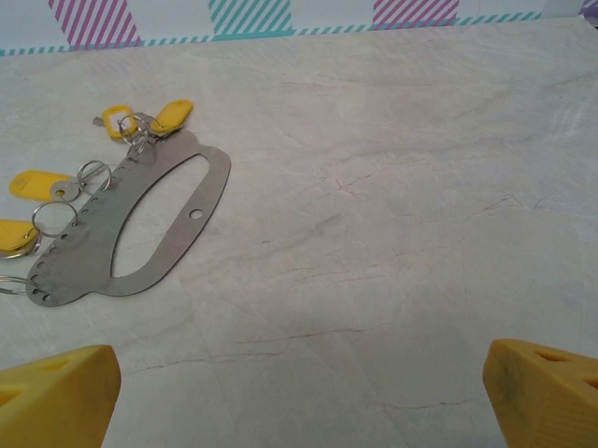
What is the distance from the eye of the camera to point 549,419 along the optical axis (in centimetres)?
7.1

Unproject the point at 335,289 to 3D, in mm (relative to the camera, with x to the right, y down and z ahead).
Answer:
(20, 32, 182)

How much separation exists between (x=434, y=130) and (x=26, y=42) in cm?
47.2

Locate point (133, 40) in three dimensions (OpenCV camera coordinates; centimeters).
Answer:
(-18.7, -21.4, 42.1)

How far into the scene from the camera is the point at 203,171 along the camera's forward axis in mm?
248

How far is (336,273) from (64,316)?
0.140 metres

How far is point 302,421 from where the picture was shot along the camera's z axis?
0.478ft

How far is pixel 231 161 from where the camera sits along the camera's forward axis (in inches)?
9.92

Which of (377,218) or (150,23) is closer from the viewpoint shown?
(377,218)

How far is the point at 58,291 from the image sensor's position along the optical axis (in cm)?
19.4

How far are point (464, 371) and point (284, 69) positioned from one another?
0.916 ft

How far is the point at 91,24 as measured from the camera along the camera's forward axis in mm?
410

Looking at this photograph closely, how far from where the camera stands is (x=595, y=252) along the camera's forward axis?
0.603 feet

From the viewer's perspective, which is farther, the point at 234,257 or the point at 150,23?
the point at 150,23

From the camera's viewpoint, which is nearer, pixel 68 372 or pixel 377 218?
pixel 68 372

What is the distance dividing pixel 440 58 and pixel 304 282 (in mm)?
253

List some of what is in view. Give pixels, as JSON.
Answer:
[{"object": "flat grey oval keyring", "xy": [213, 182]}]

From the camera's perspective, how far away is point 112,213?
0.229m
